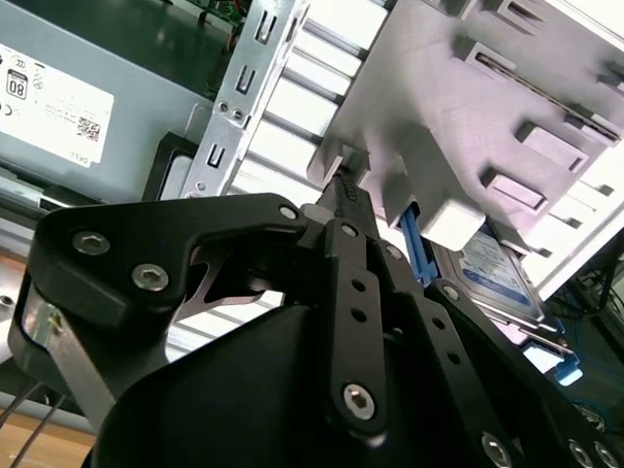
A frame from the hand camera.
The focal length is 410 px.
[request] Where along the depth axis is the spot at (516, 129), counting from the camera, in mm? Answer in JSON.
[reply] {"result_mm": 336}
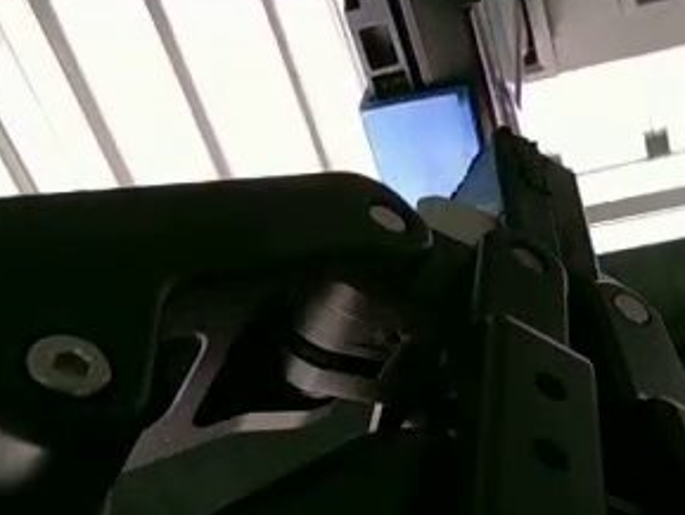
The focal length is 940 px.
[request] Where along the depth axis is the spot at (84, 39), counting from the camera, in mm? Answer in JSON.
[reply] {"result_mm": 347}
